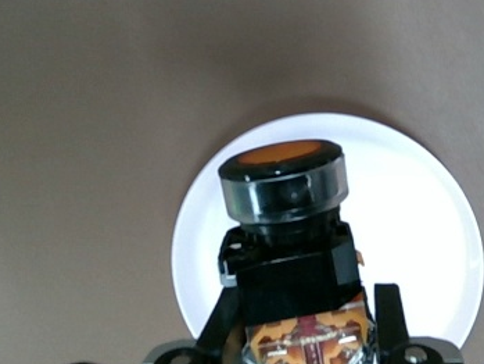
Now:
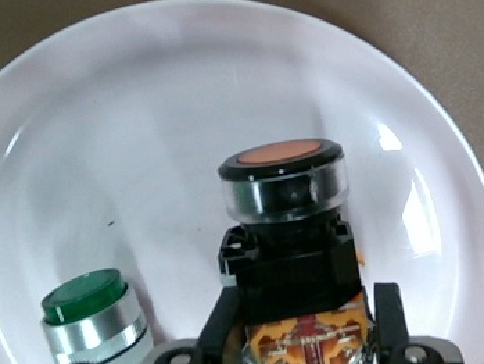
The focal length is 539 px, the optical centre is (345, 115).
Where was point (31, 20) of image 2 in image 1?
[229, 121]
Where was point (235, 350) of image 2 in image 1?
on the gripper
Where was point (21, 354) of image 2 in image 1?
hidden
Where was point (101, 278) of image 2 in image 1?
hidden
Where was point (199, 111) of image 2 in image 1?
hidden
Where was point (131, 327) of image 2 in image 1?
hidden
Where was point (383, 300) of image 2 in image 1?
on the gripper
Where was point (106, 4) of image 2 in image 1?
[267, 113]
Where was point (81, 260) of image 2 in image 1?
hidden
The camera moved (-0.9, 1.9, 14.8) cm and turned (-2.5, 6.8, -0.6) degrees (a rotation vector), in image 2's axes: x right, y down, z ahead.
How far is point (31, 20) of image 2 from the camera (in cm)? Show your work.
Same point in image 1: (229, 121)
Lens distortion: small
With the camera's turn undone = (229, 121) rotated by (2.5, -6.8, 0.6) degrees = (160, 96)
Parallax in x = 160 - 31 = 129 px
Pixels from centre = 160 - 345 = -185 px
Depth = (focal length * move right - pixels from centre * move ahead) / parallax = (539 * (-0.9) - (-185) * 14.8) / 129 = (-485.1 - (-2738)) / 129 = 2252.9 / 129 = 17.5 cm
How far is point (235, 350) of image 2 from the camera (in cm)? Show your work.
Same point in image 1: it moves with the camera, so can't triangulate
Depth ~ 13.8 cm
